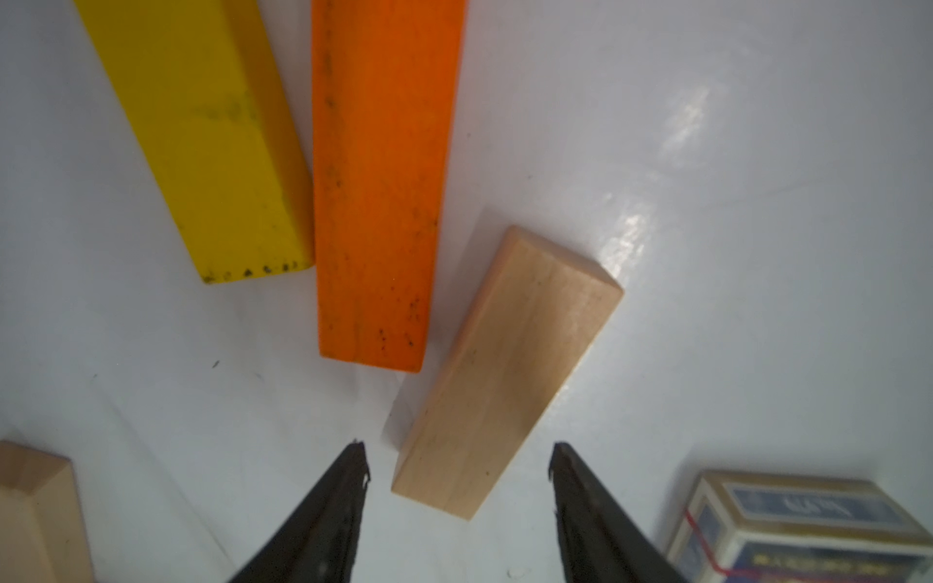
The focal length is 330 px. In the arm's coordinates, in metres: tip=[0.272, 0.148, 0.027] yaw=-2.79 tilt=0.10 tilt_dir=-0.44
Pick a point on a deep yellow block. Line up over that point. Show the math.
Deep yellow block: at (186, 53)
Where the gripper would land: (459, 446)
Gap right in the picture ≈ -0.054 m
Gap up in the picture ≈ 0.097 m
Picture right, in the arm's axes = (cos(yaw), sin(yaw)) = (cos(-2.79), sin(-2.79)) = (-0.939, -0.344)
Picture up, in the arm's axes = (-sin(yaw), cos(yaw)) = (0.344, -0.939)
Move = gap right * picture right + gap up * picture up = -0.054 * (-0.939, -0.344) + 0.097 * (0.344, -0.939) = (0.084, -0.073) m
Target = tip + move = (0.272, 0.148) + (0.084, -0.073) = (0.356, 0.075) m
Distance to move = sqrt(0.084^2 + (-0.073)^2) = 0.111 m
Lined up before moving (within 0.02 m)? 0.111 >= 0.02, so no
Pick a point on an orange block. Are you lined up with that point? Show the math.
Orange block: at (384, 45)
Where the gripper would land: (459, 446)
Gap right in the picture ≈ -0.015 m
Gap up in the picture ≈ 0.097 m
Picture right, in the arm's axes = (cos(yaw), sin(yaw)) = (cos(-2.79), sin(-2.79)) = (-0.939, -0.344)
Picture up, in the arm's axes = (-sin(yaw), cos(yaw)) = (0.344, -0.939)
Move = gap right * picture right + gap up * picture up = -0.015 * (-0.939, -0.344) + 0.097 * (0.344, -0.939) = (0.047, -0.086) m
Target = tip + move = (0.272, 0.148) + (0.047, -0.086) = (0.319, 0.062) m
Distance to move = sqrt(0.047^2 + (-0.086)^2) = 0.098 m
Lined up (within 0.02 m)? 0.098 >= 0.02, so no
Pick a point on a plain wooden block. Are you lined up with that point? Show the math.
Plain wooden block: at (545, 302)
Where the gripper would land: (459, 446)
Gap right in the picture ≈ 0.021 m
Gap up in the picture ≈ 0.048 m
Picture right, in the arm's axes = (cos(yaw), sin(yaw)) = (cos(-2.79), sin(-2.79)) = (-0.939, -0.344)
Picture up, in the arm's axes = (-sin(yaw), cos(yaw)) = (0.344, -0.939)
Move = gap right * picture right + gap up * picture up = 0.021 * (-0.939, -0.344) + 0.048 * (0.344, -0.939) = (-0.003, -0.052) m
Target = tip + move = (0.272, 0.148) + (-0.003, -0.052) = (0.269, 0.096) m
Distance to move = sqrt((-0.003)^2 + (-0.052)^2) = 0.052 m
Lined up (within 0.02 m)? 0.052 >= 0.02, so no
